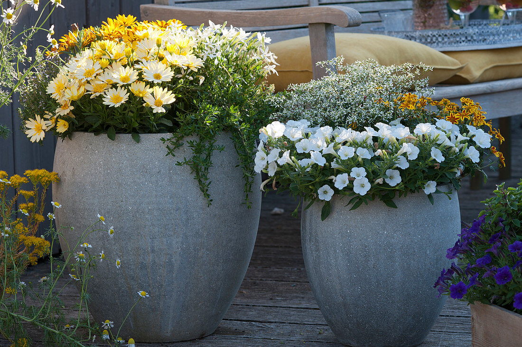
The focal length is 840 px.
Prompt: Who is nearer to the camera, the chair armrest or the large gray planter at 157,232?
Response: From the camera's viewpoint, the closer of the chair armrest and the large gray planter at 157,232 is the large gray planter.

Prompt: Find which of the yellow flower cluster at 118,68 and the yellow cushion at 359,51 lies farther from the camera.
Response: Seen from the camera, of the yellow flower cluster at 118,68 and the yellow cushion at 359,51 the further one is the yellow cushion.

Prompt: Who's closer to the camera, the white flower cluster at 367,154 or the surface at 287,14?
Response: Weighing the white flower cluster at 367,154 against the surface at 287,14 for camera distance, the nearer is the white flower cluster at 367,154.

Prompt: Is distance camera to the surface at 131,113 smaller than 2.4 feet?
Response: Nope

